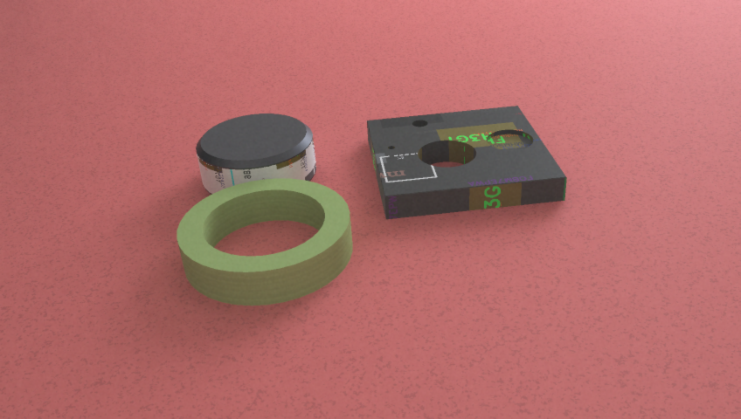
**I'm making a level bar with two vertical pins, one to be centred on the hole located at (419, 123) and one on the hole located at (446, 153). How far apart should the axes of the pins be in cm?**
~5.5 cm

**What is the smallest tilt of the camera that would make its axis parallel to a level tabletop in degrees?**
~32 deg

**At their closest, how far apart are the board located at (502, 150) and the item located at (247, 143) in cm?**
~4.3 cm

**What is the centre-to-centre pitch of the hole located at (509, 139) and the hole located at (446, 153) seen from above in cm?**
~5.0 cm

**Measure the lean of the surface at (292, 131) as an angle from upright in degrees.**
~90 deg

